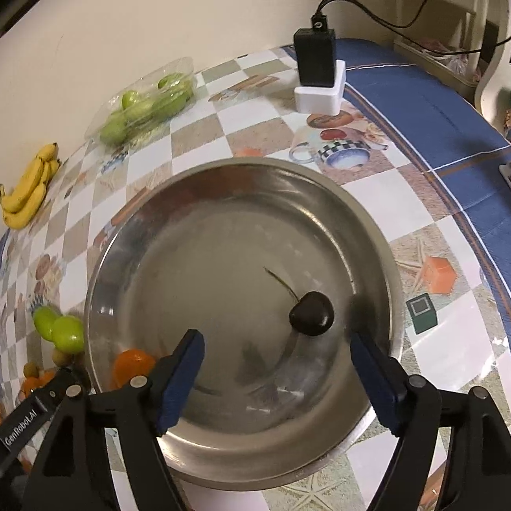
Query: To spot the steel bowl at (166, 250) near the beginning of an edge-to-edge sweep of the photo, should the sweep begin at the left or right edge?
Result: left
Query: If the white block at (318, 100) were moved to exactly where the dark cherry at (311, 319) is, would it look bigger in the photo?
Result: yes
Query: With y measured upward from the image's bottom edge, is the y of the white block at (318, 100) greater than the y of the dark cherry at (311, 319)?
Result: yes
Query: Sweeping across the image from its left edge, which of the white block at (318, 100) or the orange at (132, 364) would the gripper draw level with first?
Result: the orange
